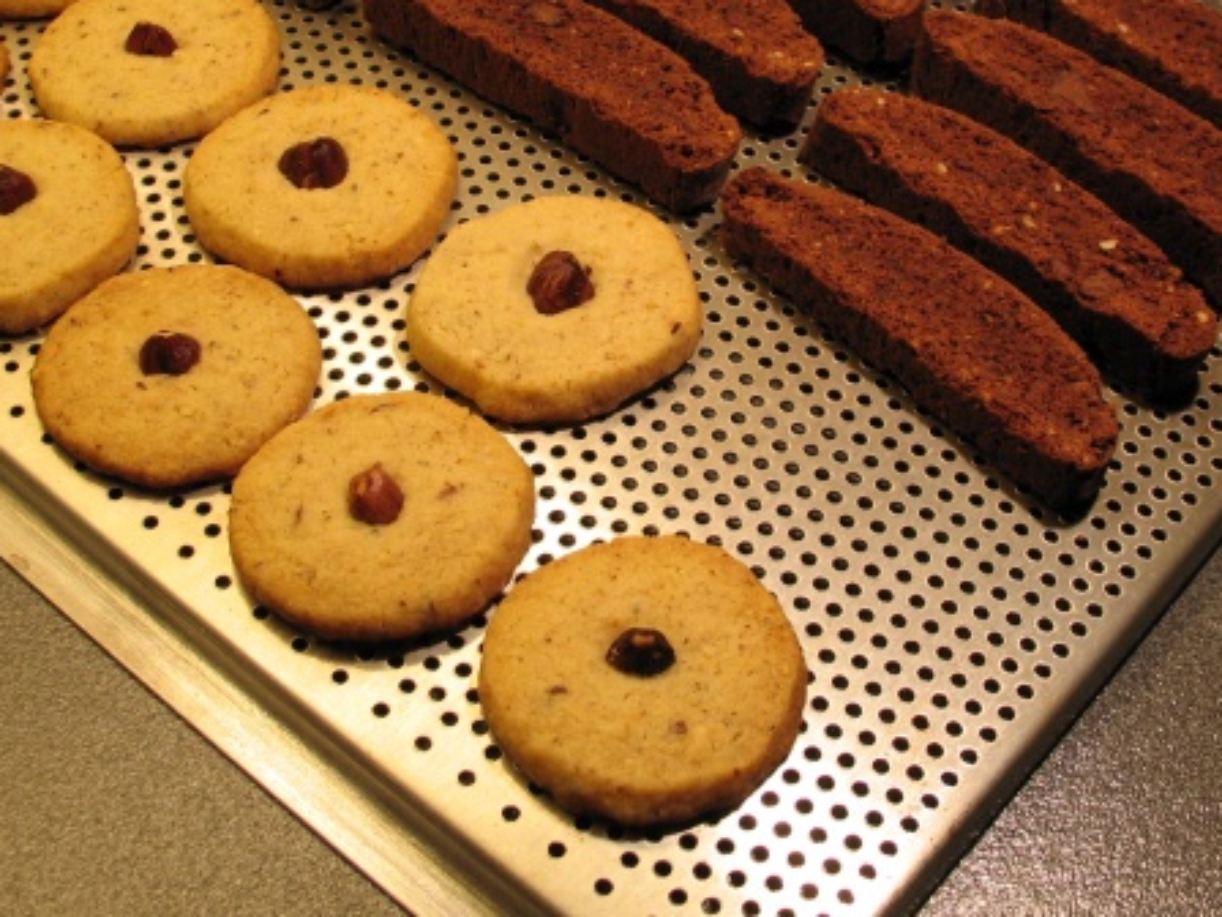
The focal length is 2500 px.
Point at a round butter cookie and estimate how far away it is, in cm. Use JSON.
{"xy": [642, 680], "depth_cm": 40.4}
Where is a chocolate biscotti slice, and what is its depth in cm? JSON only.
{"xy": [1136, 159], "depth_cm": 48.9}
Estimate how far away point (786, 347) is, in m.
0.47
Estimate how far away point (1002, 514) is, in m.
0.44
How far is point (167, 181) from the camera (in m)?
0.49
